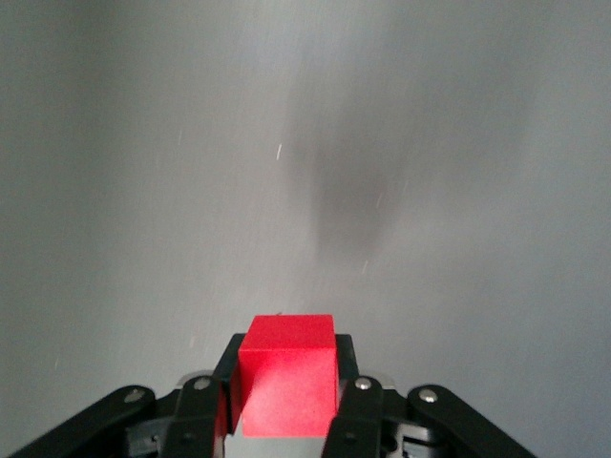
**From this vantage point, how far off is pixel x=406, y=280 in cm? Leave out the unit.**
23.5

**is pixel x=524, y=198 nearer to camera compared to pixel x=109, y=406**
no

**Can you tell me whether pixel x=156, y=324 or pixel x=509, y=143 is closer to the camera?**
pixel x=509, y=143

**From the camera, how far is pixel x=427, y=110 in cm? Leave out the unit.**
21.5

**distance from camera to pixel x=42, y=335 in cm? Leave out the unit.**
25.9

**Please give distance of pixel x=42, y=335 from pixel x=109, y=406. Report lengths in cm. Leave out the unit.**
20.3

